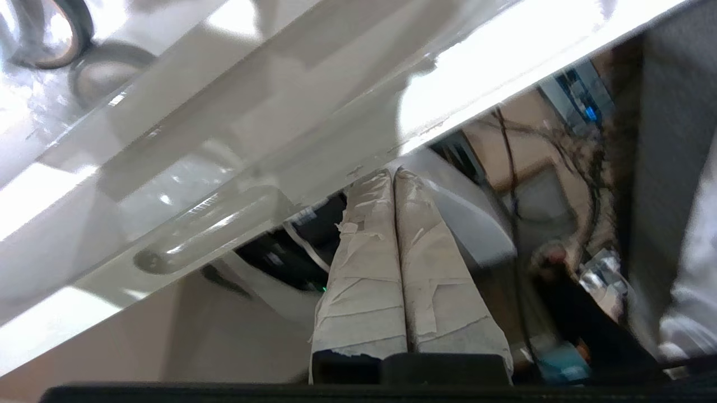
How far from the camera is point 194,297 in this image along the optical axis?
3.159 ft

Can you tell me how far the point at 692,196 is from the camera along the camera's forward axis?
0.776m

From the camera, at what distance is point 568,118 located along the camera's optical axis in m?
0.856

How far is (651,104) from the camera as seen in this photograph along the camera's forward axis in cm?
76.6

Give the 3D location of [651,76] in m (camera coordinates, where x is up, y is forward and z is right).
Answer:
(0.253, 0.713, 0.570)

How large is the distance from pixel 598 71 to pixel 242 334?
3.399 feet

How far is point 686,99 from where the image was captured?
644 mm

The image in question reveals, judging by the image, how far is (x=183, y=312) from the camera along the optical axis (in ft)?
3.056

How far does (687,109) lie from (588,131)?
249 millimetres

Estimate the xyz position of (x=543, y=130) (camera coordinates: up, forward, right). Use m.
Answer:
(0.178, 0.874, 0.435)

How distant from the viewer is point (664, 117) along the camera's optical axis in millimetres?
741

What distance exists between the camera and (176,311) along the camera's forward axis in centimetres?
93.0

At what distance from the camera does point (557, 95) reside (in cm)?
80.5

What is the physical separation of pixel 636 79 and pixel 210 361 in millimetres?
1175

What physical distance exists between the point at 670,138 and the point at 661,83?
134 millimetres

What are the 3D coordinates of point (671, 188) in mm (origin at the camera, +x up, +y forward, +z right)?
(36, 844, 721)
